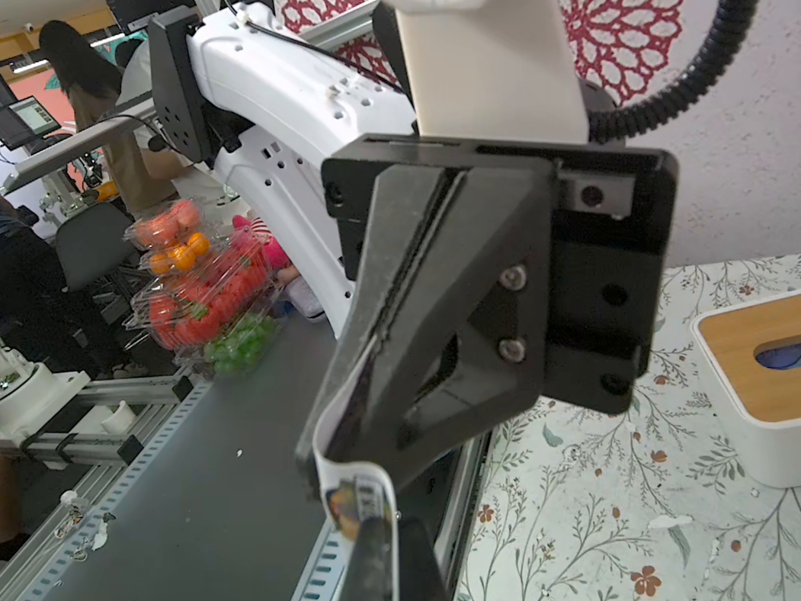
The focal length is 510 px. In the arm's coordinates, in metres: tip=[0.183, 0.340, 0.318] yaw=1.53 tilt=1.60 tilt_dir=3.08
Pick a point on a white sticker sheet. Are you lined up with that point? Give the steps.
White sticker sheet: at (354, 495)
Going straight down, the gripper lands at: (396, 551)
Error right in the picture ≈ -0.002 m
Error up in the picture ≈ 0.001 m
Picture right, in the arm's axes = (cos(yaw), sin(yaw)) = (cos(1.53), sin(1.53)) = (0.041, 0.999)
Picture up, in the arm's axes = (-sin(yaw), cos(yaw)) = (-0.999, 0.041)
Move = error right × picture right + error up × picture up = -0.002 × (0.041, 0.999) + 0.001 × (-0.999, 0.041) = (-0.001, -0.002) m
Target = tip + move = (0.183, 0.340) + (-0.001, -0.002) = (0.182, 0.338) m
Distance to move = √((-0.001)² + (-0.002)²) = 0.002 m
Lined up (within 0.02 m)? 0.002 < 0.02, so yes
